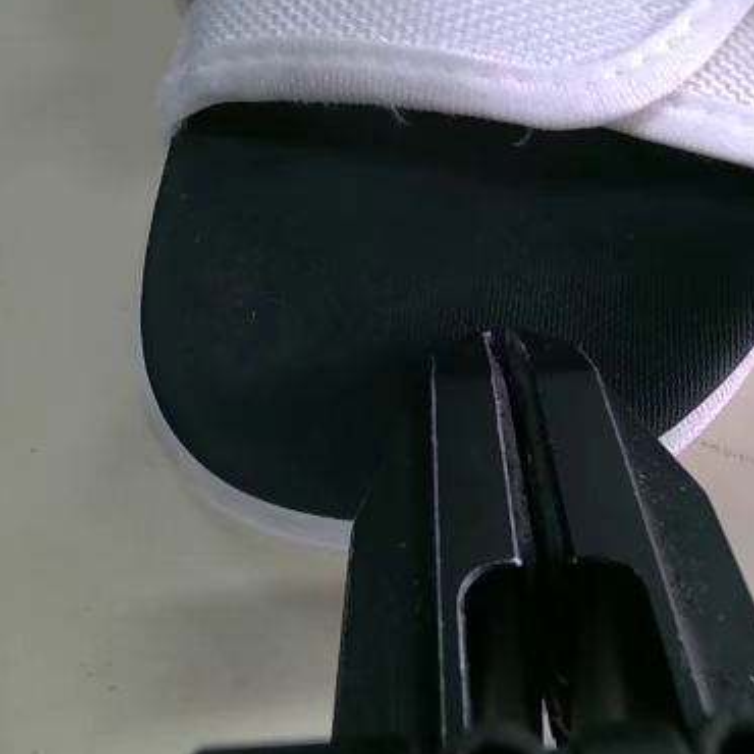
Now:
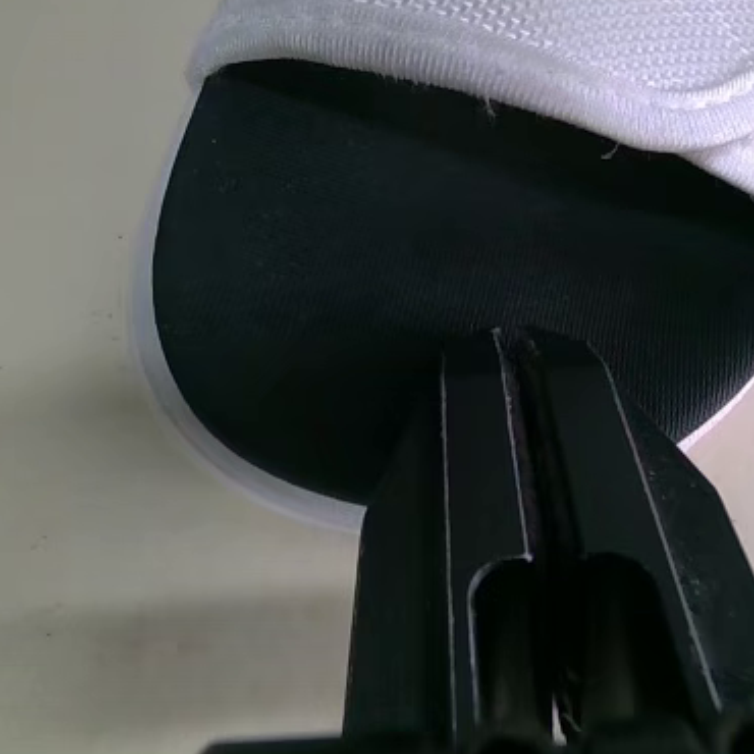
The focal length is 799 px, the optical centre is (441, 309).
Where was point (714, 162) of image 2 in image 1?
[645, 128]
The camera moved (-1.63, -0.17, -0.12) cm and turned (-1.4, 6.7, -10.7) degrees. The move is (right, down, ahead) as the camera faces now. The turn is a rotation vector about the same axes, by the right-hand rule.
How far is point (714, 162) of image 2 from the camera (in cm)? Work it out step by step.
Same point in image 1: (645, 128)
Lens distortion: small
Without the rotation = (645, 128) rotated by (1.4, -6.7, 10.7) degrees = (580, 144)
Shift in x = 580 - 714 = -134 px
Pixels from centre = 580 - 441 = 139 px
Depth = (focal length · move right - pixels from centre · move ahead) / shift = (799 · (-1.63) - 139 · (-0.12)) / (-134) = (-1302.37 - (-16.68)) / (-134) = -1285.69 / (-134) = 9.6 cm
